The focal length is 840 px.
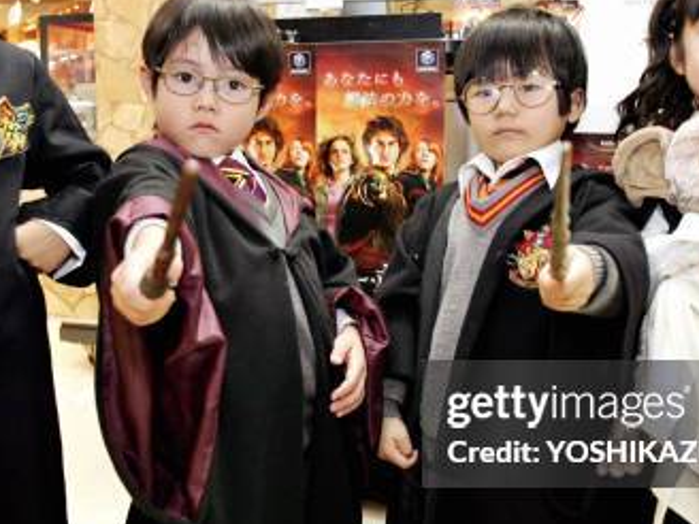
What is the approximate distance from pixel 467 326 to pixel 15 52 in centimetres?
83

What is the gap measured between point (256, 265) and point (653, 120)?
674 mm

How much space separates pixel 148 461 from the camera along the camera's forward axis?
3.81ft

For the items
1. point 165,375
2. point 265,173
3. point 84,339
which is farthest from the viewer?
point 84,339

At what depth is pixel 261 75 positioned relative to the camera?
1.32 metres

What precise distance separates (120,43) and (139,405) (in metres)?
3.48

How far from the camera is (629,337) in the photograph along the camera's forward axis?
1.17 meters

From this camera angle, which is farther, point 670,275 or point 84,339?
point 84,339

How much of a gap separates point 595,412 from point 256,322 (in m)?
0.51

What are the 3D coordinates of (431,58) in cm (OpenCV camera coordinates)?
(22, -55, 229)

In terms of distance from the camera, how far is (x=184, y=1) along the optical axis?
4.27 feet

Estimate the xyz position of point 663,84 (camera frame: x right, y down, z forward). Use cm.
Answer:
(50, -28, 136)

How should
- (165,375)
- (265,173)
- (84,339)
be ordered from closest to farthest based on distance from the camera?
(165,375) → (265,173) → (84,339)

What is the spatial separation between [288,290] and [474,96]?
43cm

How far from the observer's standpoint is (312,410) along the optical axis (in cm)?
135

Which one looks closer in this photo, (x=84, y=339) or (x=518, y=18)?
(x=518, y=18)

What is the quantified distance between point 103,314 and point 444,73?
1.41m

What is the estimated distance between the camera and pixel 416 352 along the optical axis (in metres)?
1.40

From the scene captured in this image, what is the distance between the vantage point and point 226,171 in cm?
131

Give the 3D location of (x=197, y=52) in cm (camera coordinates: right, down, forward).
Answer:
(-23, -32, 128)

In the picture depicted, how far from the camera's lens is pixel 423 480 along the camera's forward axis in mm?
1362

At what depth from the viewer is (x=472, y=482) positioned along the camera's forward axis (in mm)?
1313

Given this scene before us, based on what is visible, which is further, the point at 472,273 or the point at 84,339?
the point at 84,339
